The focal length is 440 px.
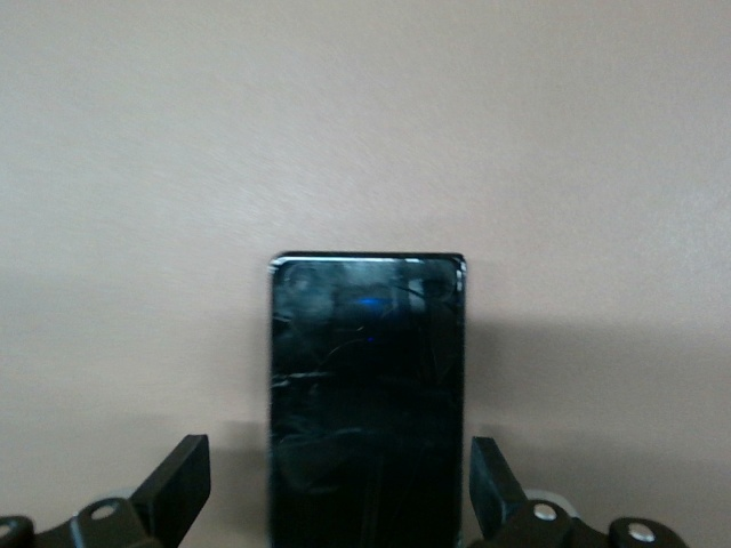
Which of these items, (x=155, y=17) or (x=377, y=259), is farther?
(x=155, y=17)

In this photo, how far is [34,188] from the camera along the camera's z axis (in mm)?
172

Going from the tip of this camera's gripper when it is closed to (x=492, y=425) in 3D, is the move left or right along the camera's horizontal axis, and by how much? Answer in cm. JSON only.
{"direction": "right", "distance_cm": 5.9}

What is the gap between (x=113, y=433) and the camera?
0.174m

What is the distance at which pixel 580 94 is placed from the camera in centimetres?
16.9

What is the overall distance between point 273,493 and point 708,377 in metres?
0.171

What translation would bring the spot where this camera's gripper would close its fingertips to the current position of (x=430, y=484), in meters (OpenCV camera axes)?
(0.031, 0.008, -0.014)

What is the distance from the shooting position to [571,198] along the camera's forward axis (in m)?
0.170

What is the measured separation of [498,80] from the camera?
0.169 m

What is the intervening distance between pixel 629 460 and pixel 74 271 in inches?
9.08

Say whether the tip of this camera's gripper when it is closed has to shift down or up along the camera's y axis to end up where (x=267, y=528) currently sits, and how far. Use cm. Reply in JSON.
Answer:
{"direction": "down", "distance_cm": 2.5}

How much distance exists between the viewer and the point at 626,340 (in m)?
0.171

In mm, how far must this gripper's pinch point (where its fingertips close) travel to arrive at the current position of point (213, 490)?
57

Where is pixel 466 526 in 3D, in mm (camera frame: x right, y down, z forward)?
(38, 97, 171)

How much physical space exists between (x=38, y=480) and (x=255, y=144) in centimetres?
15.9

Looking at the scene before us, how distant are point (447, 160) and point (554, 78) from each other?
0.171 ft

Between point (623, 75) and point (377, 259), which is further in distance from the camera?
point (623, 75)

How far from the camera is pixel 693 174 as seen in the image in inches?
6.67

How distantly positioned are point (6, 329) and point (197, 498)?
0.351 feet

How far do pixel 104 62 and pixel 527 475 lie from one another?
231 millimetres

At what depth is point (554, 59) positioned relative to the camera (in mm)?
169

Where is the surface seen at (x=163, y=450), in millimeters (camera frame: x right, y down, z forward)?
(-81, 68, 174)

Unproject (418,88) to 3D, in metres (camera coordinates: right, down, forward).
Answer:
(0.019, -0.073, 0.169)

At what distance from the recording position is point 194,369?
0.173 meters
